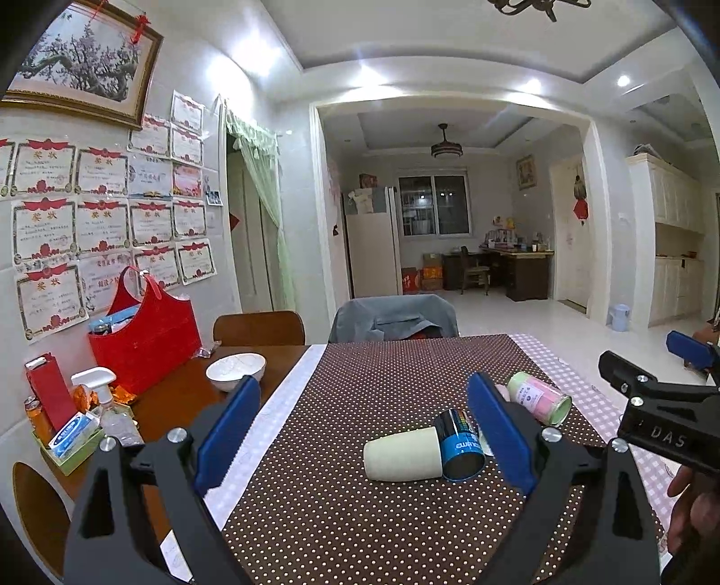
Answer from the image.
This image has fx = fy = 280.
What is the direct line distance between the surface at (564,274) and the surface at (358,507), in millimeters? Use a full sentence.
The Euclidean distance from the surface at (564,274) to the surface at (358,507) measures 4527 mm.
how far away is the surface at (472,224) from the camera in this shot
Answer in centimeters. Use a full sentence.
The surface at (472,224) appears at a camera distance of 506.0 cm.
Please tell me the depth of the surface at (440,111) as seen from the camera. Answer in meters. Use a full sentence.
The surface at (440,111) lies at roughly 3.016 m from the camera.
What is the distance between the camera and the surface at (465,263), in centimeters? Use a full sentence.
In camera coordinates, the surface at (465,263) has a depth of 466.6 cm.
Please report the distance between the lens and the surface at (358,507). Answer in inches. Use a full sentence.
From the lens, the surface at (358,507) is about 12.3 in away.
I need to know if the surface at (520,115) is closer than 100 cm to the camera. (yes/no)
No.
